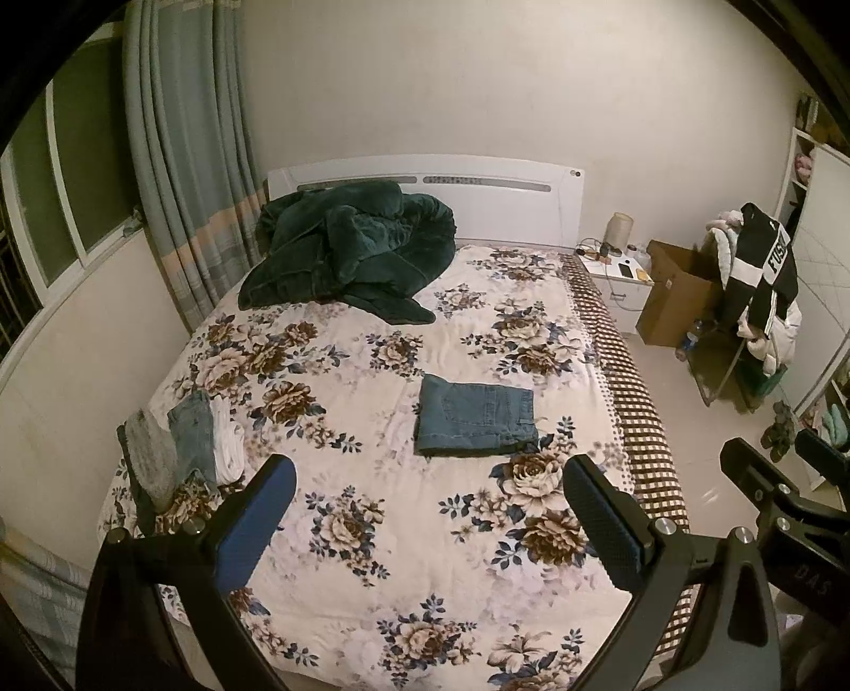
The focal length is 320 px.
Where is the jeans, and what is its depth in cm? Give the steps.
Pixel: (475, 416)
Edge pixels: (418, 414), (537, 429)
Span in the image = √((537 - 418)² + (429 - 414)²) = 120 px
Physical span ≈ 31.6 cm
Distance = focal length · physical span / span in the image = 320 · 31.6 / 120 = 84.3 cm
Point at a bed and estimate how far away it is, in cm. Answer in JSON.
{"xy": [371, 531], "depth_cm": 63.1}
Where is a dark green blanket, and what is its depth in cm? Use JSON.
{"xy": [346, 249], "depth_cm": 114.6}
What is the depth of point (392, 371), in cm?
98.5
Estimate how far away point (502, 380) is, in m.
0.955
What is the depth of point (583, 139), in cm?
128.6
